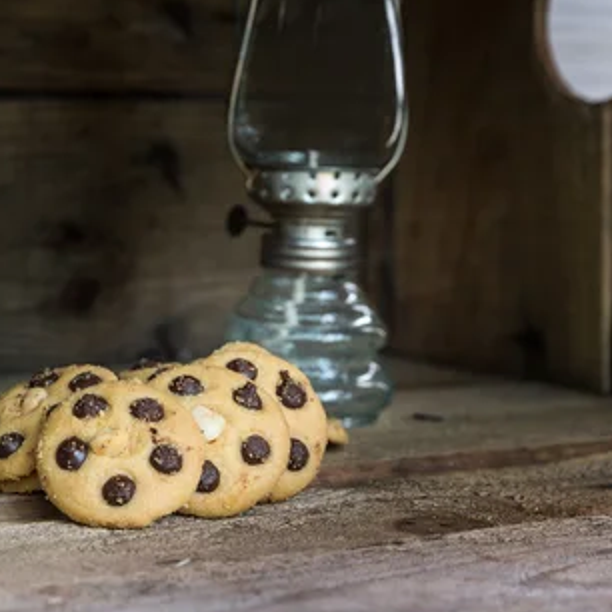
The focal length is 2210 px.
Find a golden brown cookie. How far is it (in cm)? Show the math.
Pixel: (119, 457)
Opposite edges: (39, 463), (205, 445)
Size in the image = √((205 − 39)² + (463 − 445)²) = 167 px
Actual size ≈ 5.6 cm
Depth = focal length × actual size / size in the image = 2210 × 5.6 / 167 = 74.1 cm
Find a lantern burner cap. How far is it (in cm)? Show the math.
Pixel: (313, 189)
Opposite edges: (249, 189), (375, 189)
Size in the image = 375 − 249 = 126 px
Actual size ≈ 5.1 cm
Depth = focal length × actual size / size in the image = 2210 × 5.1 / 126 = 89.5 cm
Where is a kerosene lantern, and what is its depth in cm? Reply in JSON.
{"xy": [319, 139], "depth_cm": 96.0}
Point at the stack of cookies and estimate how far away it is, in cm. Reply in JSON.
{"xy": [153, 439], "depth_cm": 73.6}
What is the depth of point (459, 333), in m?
1.071
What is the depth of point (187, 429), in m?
0.743
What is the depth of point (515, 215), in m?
1.030
